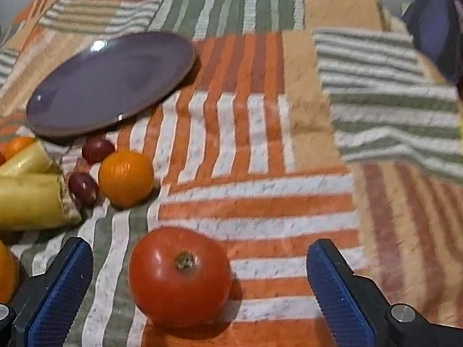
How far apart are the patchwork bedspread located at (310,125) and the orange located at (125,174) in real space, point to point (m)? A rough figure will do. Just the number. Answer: 0.14
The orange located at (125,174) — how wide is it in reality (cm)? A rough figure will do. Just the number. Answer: 4
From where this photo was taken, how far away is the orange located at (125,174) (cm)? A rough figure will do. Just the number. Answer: 21
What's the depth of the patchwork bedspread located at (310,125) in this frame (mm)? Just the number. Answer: 245
